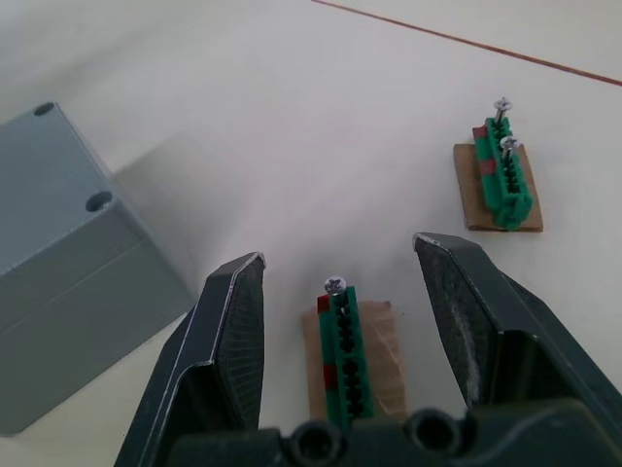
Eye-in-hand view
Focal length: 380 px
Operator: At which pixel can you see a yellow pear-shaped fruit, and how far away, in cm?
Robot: I can't see the yellow pear-shaped fruit here.
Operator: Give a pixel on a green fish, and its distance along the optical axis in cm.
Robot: I don't see the green fish anywhere in the frame.
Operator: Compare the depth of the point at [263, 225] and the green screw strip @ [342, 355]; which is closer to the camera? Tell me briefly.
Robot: The green screw strip @ [342, 355] is closer to the camera.
